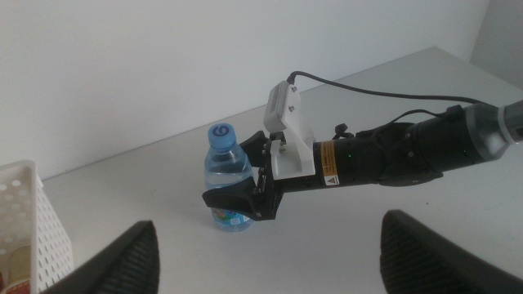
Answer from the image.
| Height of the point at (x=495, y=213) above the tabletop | 0 centimeters |
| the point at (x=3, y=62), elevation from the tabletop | 21 centimeters |
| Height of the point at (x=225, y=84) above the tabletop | 7 centimeters |
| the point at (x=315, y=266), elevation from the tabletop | 0 centimeters |
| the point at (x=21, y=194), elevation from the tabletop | 11 centimeters |
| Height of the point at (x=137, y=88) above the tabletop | 12 centimeters |
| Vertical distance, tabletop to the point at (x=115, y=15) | 24 centimeters |
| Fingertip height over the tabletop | 33 centimeters |
